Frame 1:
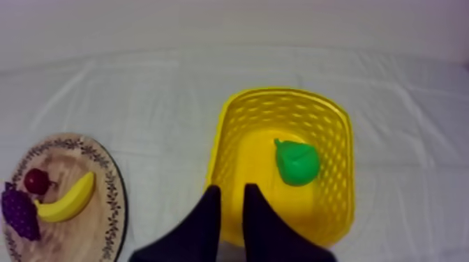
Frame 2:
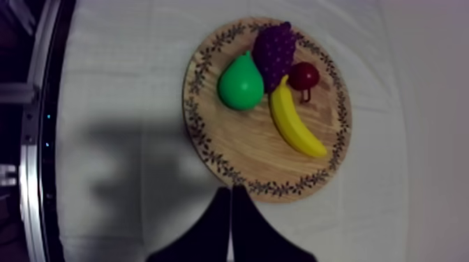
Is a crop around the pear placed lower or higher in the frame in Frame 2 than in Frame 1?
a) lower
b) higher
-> b
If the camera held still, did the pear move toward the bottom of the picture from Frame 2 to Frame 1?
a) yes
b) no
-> a
